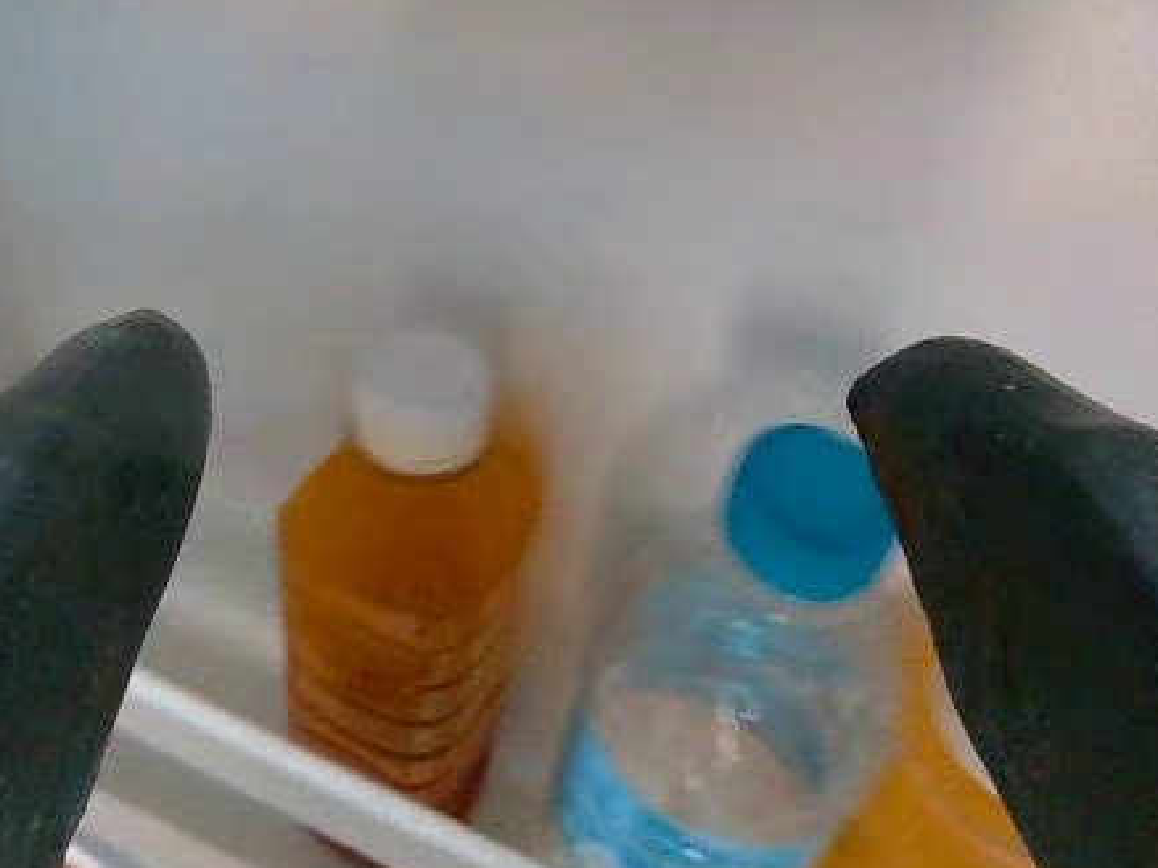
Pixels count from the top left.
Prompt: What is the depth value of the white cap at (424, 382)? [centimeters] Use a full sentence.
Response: The range from the camera to the white cap at (424, 382) is 22.3 centimeters.

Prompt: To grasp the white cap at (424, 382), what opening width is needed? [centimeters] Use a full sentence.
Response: The span of the white cap at (424, 382) from edge to edge is 3.0 centimeters.

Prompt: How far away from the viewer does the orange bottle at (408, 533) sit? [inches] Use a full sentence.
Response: The distance from the camera to the orange bottle at (408, 533) is 9.3 inches.

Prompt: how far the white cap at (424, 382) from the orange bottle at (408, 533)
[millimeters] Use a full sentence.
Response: The distance separating the white cap at (424, 382) and the orange bottle at (408, 533) is roughly 37 millimeters.

